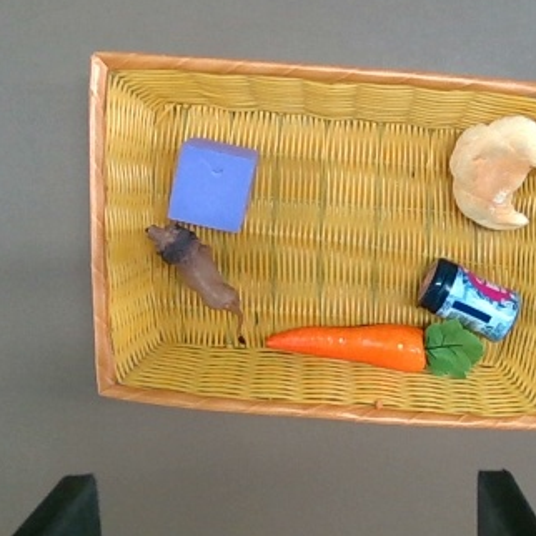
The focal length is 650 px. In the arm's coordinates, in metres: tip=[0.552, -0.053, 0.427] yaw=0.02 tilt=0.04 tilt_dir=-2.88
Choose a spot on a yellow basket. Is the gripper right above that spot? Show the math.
Yellow basket: pixel (330, 75)
Spot straight below the gripper: (334, 255)
Offset right in the image ~ 0.000 m
Offset up in the image ~ 0.149 m
Image right, in the arm's axes = (cos(yaw), sin(yaw)) = (cos(0.02), sin(0.02)) = (1.000, 0.020)
Image up, in the arm's axes = (-sin(yaw), cos(yaw)) = (-0.020, 1.000)
Move = offset right * image right + offset up * image up = 0.000 * (1.000, 0.020) + 0.149 * (-0.020, 1.000) = (-0.003, 0.149) m
Target = tip + move = (0.552, -0.053) + (-0.003, 0.149) = (0.549, 0.096) m
Distance to move = sqrt((-0.003)**2 + 0.149**2) = 0.149 m
Lined up (within 0.02 m)? 0.149 >= 0.02, so no
